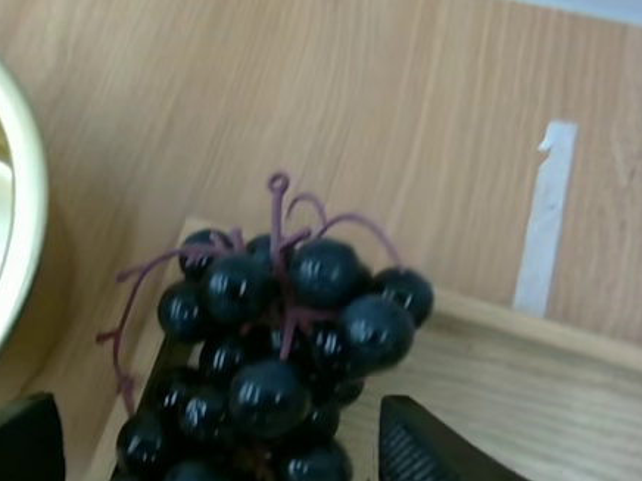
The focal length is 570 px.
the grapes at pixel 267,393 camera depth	14 cm
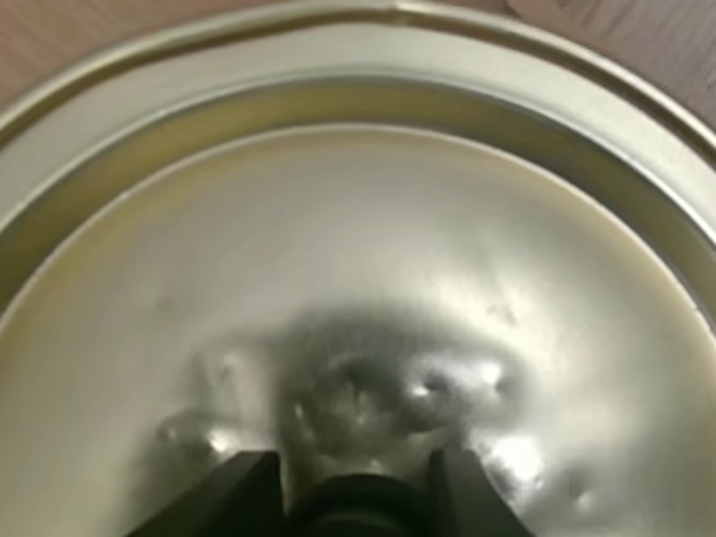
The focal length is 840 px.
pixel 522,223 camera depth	14 cm
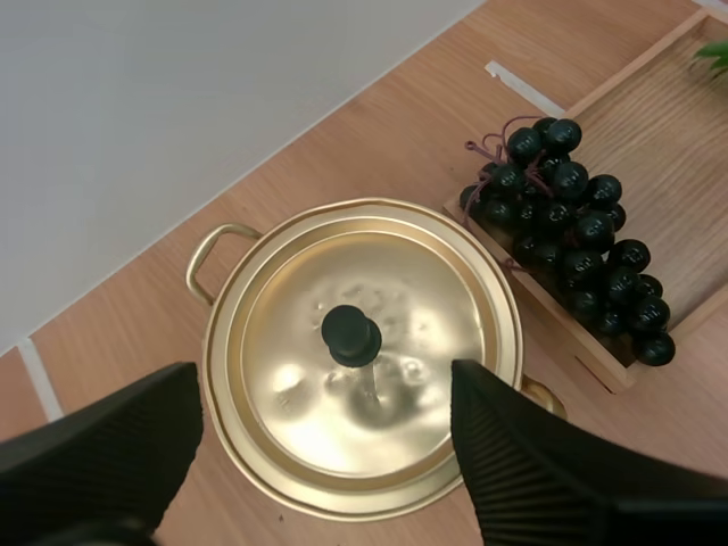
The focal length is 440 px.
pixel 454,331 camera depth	23 cm
